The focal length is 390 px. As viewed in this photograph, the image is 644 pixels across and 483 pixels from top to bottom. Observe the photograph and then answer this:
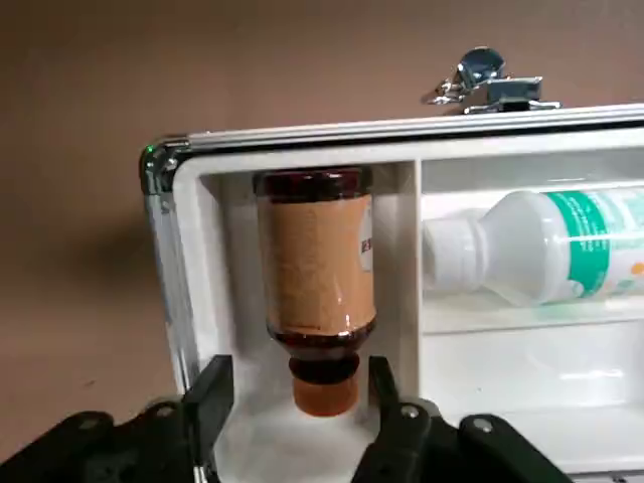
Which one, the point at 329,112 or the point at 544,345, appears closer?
the point at 544,345

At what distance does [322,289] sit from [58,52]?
0.225m

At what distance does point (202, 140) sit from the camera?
12.9 centimetres

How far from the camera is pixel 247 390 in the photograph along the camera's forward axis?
0.191 meters

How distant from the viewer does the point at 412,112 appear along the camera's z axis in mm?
240

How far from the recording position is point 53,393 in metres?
0.281

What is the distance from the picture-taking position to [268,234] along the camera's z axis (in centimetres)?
14.1

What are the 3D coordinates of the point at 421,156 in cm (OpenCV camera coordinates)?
(3.4, -3.1, 13.4)

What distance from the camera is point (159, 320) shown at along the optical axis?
0.269 meters

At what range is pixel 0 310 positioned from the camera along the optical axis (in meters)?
0.266

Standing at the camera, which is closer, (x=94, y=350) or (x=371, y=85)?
(x=371, y=85)

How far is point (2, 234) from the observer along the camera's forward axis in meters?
0.254

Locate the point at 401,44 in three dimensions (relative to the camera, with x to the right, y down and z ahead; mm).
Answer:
(47, -121, 232)

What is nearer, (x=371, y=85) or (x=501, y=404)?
(x=501, y=404)

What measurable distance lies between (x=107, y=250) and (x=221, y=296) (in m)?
0.143

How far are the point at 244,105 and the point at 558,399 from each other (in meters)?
0.239

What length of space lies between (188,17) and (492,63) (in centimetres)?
17.8

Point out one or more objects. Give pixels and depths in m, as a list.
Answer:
- brown iodophor (317, 262): 0.135 m
